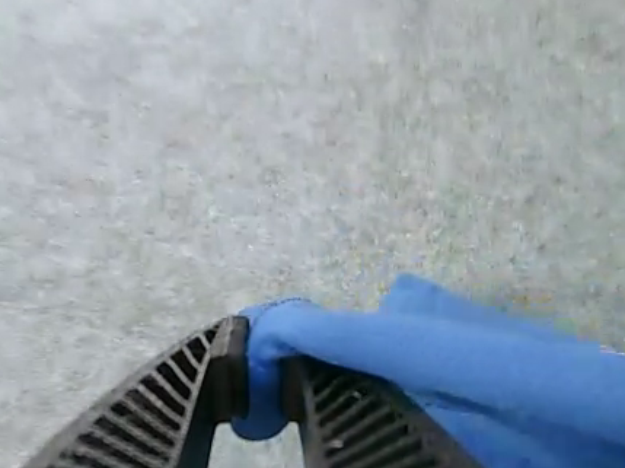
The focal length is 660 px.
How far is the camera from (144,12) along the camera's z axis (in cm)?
49.4

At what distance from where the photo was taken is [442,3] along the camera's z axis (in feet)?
1.497

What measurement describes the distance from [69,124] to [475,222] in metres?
0.281

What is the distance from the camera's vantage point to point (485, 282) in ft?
1.194

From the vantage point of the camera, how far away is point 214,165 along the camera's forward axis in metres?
0.423

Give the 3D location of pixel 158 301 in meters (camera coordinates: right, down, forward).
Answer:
(-0.090, 0.039, 0.386)

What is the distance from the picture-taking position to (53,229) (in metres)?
0.417

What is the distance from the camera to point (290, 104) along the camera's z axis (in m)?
0.437

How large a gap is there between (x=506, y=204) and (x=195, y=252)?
18.3 centimetres

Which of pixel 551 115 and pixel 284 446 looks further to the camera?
pixel 551 115

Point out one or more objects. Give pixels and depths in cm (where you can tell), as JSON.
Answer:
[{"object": "grey table", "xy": [270, 94], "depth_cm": 44.3}, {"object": "blue shirt", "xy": [531, 372]}]

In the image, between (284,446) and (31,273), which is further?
(31,273)

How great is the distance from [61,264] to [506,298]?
262 millimetres

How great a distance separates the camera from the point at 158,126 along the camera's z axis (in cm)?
44.4

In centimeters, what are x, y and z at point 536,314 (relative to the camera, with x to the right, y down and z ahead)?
(11.6, 4.1, 35.2)

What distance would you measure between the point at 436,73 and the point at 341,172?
94 millimetres

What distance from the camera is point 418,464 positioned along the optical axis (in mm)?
91

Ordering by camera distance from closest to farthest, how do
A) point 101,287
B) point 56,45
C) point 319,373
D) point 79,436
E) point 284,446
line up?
point 79,436 → point 319,373 → point 284,446 → point 101,287 → point 56,45
